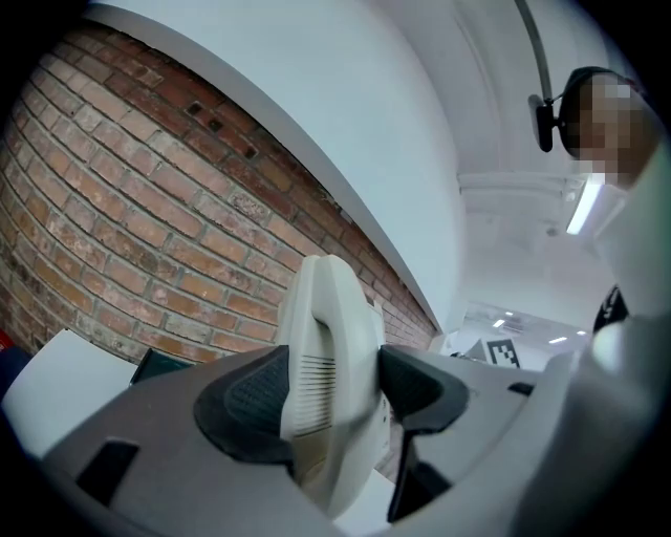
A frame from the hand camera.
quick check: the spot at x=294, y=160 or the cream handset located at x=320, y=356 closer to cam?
The cream handset located at x=320, y=356

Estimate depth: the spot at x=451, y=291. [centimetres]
Approximately 177.1 cm

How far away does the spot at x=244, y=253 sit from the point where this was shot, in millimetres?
Approximately 380 mm

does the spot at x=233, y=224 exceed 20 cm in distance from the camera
Yep

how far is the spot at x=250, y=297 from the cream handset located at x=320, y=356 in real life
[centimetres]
Approximately 39.4 cm

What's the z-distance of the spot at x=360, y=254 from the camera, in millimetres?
Approximately 674 mm

